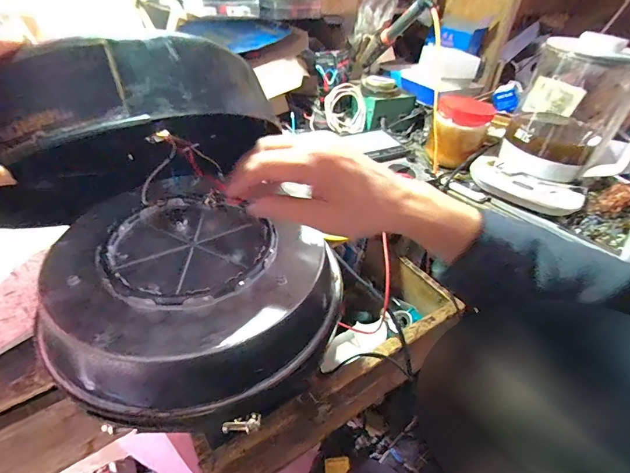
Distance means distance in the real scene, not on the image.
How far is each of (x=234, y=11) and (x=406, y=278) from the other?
1.775 feet

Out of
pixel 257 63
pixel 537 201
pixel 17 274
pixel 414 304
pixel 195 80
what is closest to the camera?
pixel 195 80

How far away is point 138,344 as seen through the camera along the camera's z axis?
0.887 feet

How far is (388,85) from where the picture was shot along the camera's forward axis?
27.75 inches

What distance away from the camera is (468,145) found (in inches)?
24.82

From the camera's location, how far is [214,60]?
291mm

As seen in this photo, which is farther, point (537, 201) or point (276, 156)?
point (537, 201)

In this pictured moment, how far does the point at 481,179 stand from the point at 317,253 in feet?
1.19

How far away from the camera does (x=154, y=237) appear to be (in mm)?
366

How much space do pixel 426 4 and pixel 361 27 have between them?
0.26m

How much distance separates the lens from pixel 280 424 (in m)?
0.40

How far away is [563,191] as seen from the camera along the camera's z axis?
0.57m

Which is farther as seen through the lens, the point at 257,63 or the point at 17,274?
the point at 257,63

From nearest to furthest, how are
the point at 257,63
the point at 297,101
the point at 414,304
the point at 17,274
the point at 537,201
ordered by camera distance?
the point at 17,274, the point at 537,201, the point at 414,304, the point at 257,63, the point at 297,101

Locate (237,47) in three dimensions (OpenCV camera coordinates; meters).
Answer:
(-0.149, -0.362, 0.701)

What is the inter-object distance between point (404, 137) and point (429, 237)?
1.632 ft

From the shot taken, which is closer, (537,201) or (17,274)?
(17,274)

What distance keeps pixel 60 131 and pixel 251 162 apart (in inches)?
4.96

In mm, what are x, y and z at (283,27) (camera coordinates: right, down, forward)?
(-63, -415, 728)

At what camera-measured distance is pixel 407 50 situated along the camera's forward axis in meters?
0.87

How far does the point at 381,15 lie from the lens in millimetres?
779

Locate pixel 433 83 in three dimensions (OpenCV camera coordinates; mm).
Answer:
(272, -352, 841)

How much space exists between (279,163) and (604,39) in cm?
54.1
